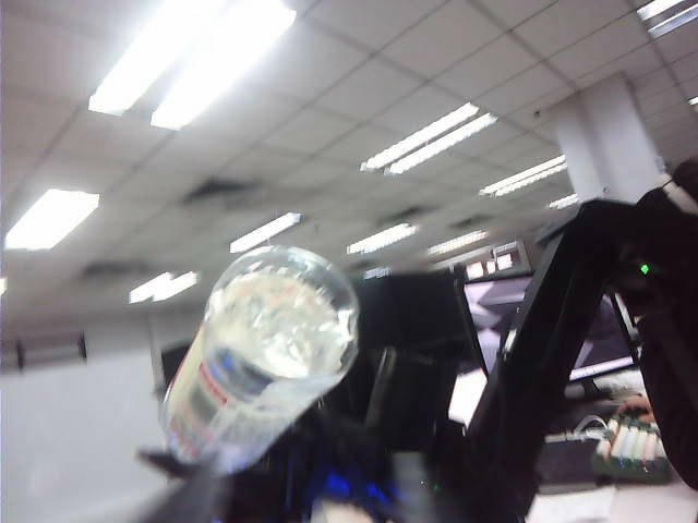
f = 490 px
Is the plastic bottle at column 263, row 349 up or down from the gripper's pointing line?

down

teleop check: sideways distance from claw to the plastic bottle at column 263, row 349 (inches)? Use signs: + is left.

+1.1

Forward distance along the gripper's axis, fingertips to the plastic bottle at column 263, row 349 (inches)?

3.4

